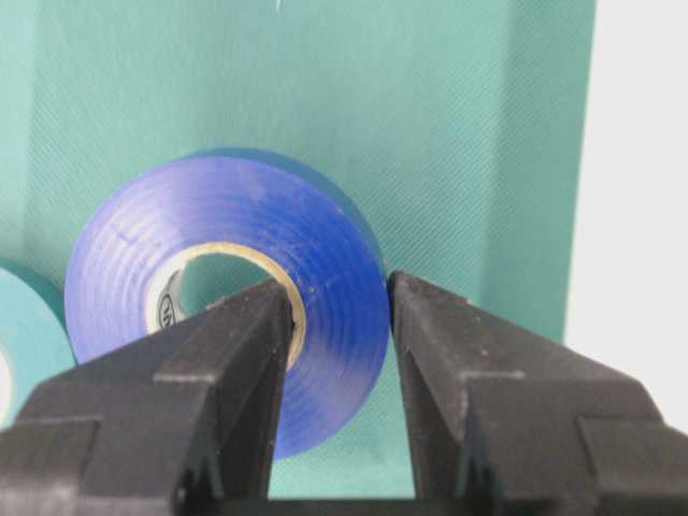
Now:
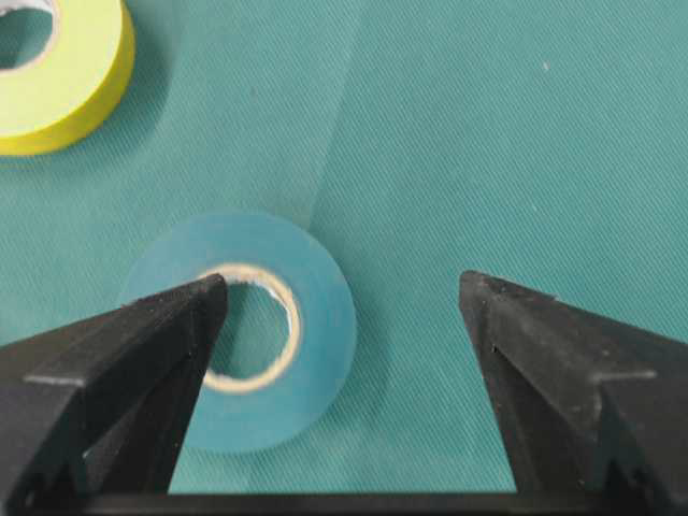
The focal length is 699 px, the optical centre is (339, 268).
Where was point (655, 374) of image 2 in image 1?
on the gripper
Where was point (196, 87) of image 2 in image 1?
out of view
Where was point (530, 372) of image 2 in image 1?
on the gripper
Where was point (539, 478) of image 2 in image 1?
on the gripper
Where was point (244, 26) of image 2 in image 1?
out of view
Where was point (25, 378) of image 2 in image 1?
on the gripper
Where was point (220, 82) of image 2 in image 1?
out of view
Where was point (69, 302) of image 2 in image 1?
out of view
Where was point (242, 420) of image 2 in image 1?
out of view
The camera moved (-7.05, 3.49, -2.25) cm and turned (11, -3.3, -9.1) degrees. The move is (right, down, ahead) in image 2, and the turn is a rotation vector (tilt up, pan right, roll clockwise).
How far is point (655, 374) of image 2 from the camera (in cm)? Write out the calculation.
Match in image 1: it moves with the camera, so can't triangulate
Depth: about 8.9 cm
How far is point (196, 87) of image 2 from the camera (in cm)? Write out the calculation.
Match in image 1: out of view, so can't triangulate
Depth: about 23.7 cm
